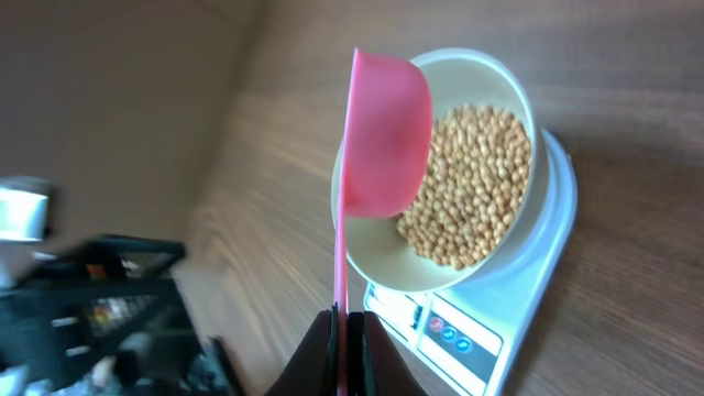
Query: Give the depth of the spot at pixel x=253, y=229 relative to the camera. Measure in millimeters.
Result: 641 millimeters
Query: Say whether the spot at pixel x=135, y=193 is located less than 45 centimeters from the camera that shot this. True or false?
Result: False
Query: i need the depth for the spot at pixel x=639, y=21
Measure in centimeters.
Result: 24.9 centimeters
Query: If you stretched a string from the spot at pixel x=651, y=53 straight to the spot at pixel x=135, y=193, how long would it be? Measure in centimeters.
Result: 97.5 centimeters
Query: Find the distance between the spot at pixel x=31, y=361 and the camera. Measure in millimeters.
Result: 206 millimeters
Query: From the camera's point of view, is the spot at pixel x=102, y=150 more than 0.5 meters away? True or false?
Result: True
